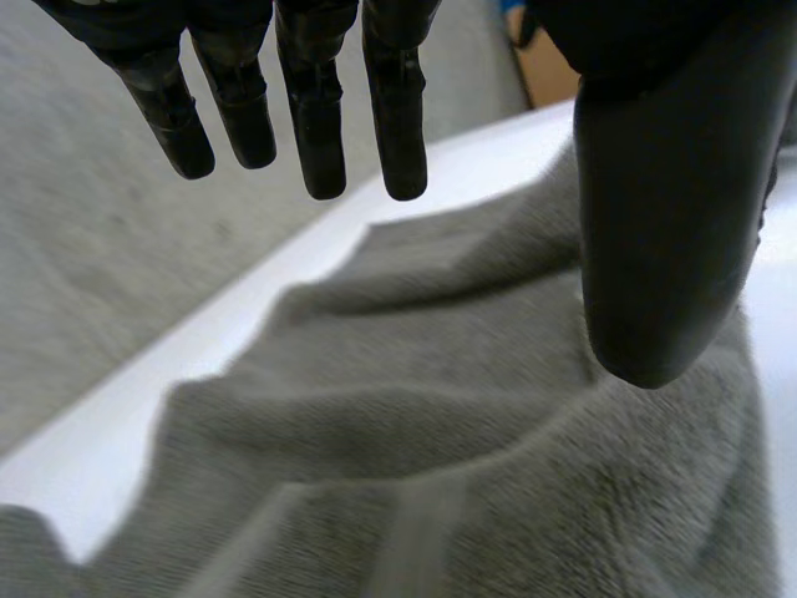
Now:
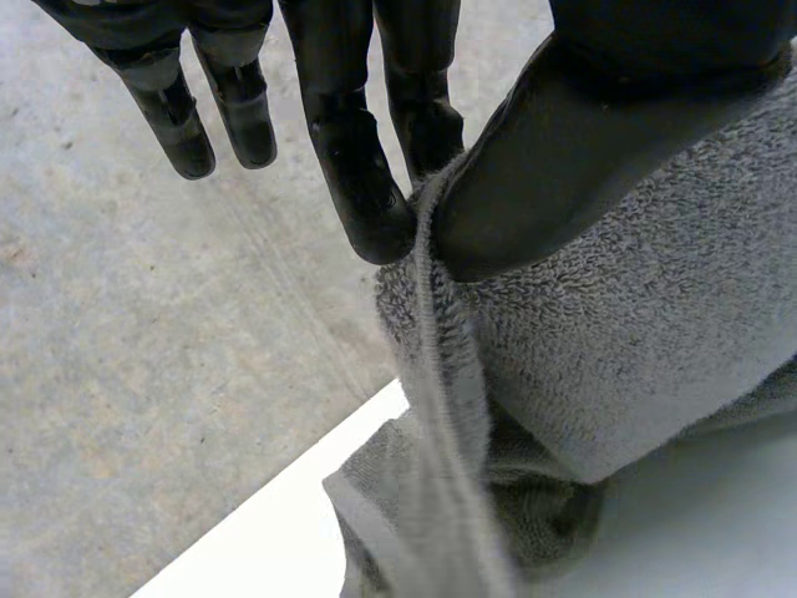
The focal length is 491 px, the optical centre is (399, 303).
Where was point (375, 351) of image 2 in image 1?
[140, 306]
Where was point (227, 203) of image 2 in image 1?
out of view
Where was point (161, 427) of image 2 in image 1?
out of view
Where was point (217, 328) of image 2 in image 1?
out of view
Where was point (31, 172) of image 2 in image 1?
out of view
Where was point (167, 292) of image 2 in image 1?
out of view
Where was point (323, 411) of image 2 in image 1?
[63, 381]
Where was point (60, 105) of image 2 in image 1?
out of view
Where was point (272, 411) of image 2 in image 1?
out of view
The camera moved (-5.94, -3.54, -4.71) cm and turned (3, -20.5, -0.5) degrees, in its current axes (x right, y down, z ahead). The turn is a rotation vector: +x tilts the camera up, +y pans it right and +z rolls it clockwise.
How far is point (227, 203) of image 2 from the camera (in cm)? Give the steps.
Same point in image 1: out of view, so can't triangulate
Estimated depth ≈ 65.7 cm
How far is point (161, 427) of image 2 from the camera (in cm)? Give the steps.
Same point in image 1: out of view, so can't triangulate
Estimated depth ≈ 60.5 cm
